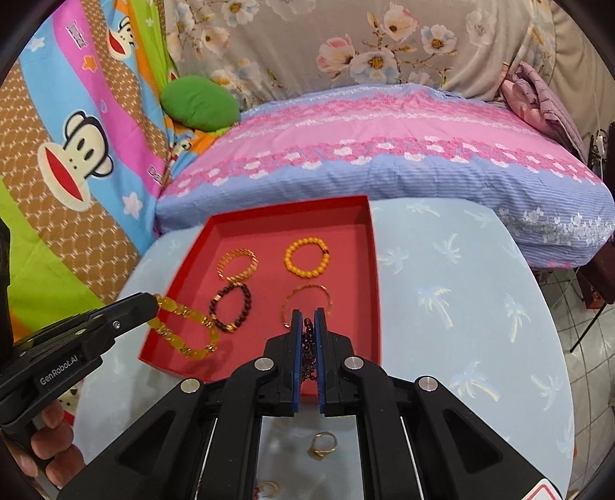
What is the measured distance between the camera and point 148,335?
213 mm

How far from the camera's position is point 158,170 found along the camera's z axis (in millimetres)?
507

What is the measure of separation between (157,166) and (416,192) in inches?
24.36

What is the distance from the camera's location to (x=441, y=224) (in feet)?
0.963

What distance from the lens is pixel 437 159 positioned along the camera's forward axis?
36.1 cm

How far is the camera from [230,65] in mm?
775

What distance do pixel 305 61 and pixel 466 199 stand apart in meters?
0.925

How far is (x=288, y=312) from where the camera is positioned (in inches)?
10.08

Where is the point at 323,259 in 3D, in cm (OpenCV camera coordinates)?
(1.8, 0.1, 29.2)

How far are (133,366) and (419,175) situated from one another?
0.531 meters

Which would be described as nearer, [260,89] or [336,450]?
[336,450]

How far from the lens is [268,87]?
901mm

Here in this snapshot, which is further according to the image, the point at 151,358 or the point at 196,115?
the point at 196,115

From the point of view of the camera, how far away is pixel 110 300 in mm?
339

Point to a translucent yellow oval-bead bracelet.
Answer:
[186,331]

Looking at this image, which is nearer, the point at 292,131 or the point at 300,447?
the point at 300,447

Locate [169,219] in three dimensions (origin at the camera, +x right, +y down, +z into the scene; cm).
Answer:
(-32.6, -9.3, 48.6)

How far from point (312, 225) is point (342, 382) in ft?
0.923
